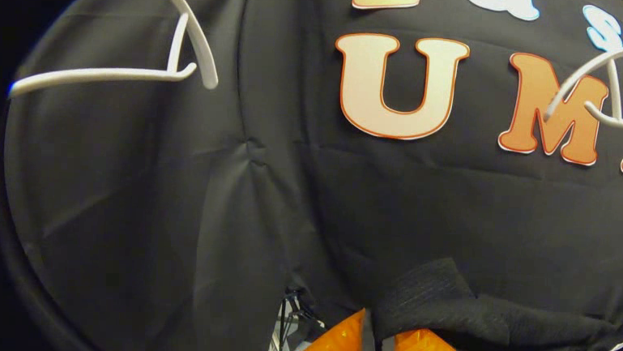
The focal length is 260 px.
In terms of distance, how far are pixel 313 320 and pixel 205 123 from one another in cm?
103.7

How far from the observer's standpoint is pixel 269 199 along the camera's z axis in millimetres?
834

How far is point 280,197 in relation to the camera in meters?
0.838

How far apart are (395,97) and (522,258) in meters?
0.742

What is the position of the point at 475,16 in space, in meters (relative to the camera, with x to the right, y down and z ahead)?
(0.416, -0.539, 0.498)

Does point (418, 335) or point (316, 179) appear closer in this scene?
point (418, 335)

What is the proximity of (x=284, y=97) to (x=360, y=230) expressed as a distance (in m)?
0.533

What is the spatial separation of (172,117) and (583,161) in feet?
3.882

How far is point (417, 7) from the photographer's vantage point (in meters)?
0.553

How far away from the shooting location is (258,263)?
84.4 centimetres

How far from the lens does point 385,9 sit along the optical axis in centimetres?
58.8

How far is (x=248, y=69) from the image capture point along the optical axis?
2.437 feet

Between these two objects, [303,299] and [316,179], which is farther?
[303,299]

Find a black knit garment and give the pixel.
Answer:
(500, 318)

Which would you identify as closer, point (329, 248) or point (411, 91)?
point (411, 91)

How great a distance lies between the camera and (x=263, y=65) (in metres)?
0.735

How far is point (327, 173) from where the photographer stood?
2.604ft

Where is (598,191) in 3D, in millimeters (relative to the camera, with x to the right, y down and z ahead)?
(915, 38, 446)
